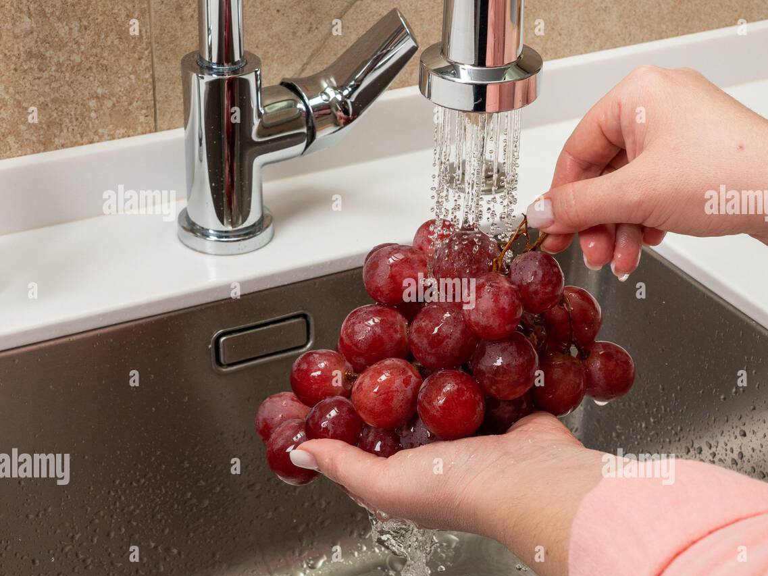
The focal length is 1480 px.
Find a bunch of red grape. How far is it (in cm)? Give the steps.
Position in the image: (445, 352)
Endpoints: (258, 412), (598, 304)
Size in the image = √((598 − 258)² + (412 − 304)²) = 357 px
True size ≈ 14.2 cm
Depth = focal length × true size ÷ size in the image = 1480 × 14.2 ÷ 357 = 58.9 cm
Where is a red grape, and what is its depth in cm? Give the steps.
Position in the image: (386, 394)
Endpoints: (366, 423), (408, 362)
Size in the image = √((408 − 366)² + (423 − 362)²) = 74 px
True size ≈ 2.9 cm
Depth = focal length × true size ÷ size in the image = 1480 × 2.9 ÷ 74 = 58.0 cm
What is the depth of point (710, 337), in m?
0.766
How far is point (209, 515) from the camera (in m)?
0.770
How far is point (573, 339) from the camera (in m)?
0.610
